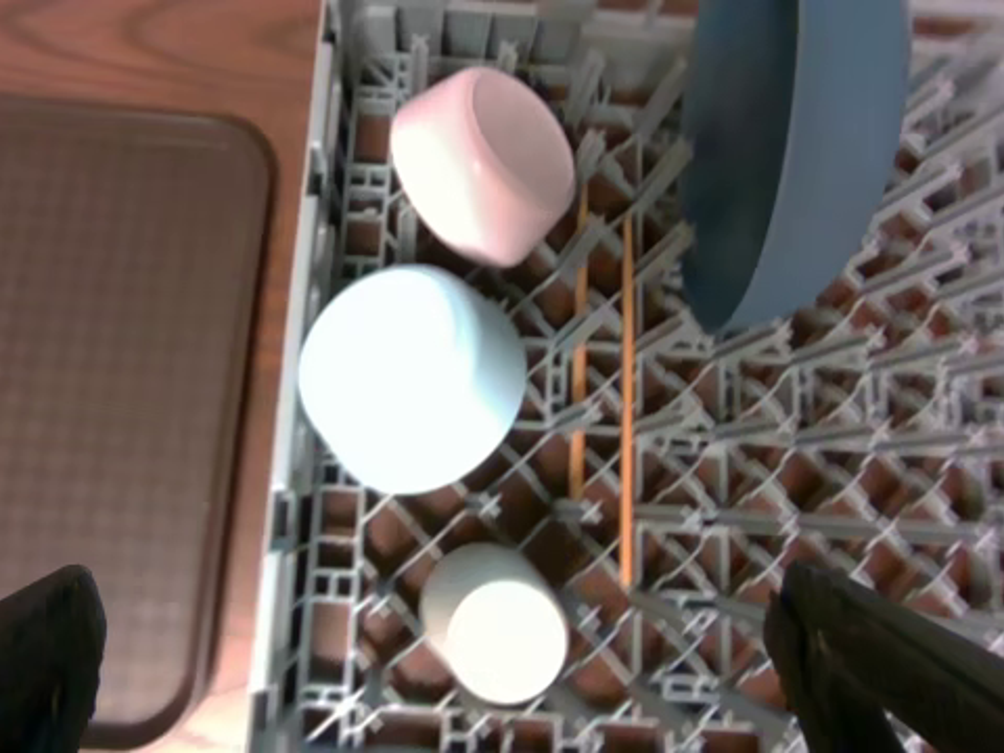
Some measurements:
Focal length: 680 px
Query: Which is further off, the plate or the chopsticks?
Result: Probably the chopsticks.
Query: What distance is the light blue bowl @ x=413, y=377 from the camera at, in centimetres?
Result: Around 31.3 cm.
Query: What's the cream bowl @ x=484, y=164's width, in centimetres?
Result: 10.6 cm or so.
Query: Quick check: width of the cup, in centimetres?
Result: I'd say 6.3 cm.
